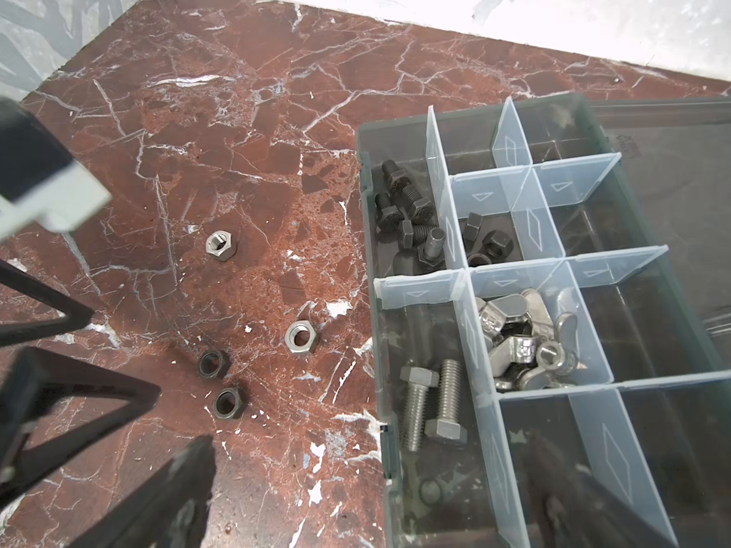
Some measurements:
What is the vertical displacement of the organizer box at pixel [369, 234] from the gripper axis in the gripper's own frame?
up: 7mm
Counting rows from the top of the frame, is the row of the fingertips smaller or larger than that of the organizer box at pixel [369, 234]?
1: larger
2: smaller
1: larger
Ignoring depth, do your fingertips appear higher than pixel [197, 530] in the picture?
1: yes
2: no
1: yes
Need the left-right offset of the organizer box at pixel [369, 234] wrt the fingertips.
right: 5mm
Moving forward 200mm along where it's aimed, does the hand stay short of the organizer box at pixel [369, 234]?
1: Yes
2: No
2: No
